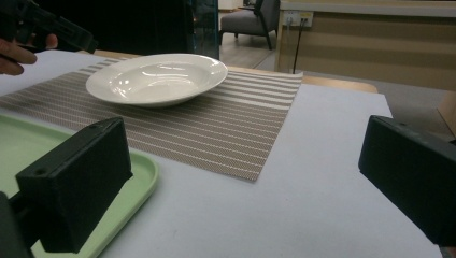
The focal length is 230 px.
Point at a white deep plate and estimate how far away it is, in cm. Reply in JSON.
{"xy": [156, 81], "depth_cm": 41.3}
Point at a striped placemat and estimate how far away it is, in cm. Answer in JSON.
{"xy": [214, 132], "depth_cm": 28.9}
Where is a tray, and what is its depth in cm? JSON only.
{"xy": [29, 137], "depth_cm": 27.7}
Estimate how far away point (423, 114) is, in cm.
172.5
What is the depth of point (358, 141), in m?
0.270
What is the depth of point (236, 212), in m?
0.191
